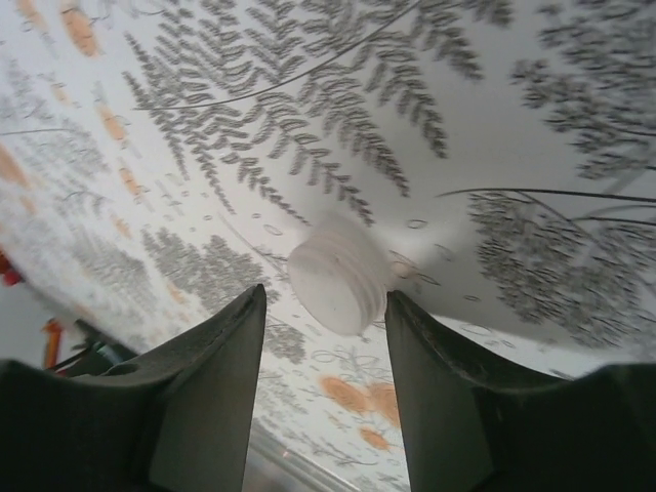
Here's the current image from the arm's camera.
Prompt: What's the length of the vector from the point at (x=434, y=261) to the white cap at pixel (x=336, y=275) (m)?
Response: I get 0.036 metres.

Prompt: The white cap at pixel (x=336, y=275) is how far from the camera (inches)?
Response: 5.8 inches or so.

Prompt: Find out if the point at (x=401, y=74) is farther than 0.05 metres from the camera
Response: Yep.

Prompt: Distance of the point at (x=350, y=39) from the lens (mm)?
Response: Close to 100 millimetres.

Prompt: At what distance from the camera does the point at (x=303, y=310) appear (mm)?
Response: The depth is 194 millimetres.

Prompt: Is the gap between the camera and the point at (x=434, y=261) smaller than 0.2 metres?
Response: Yep.

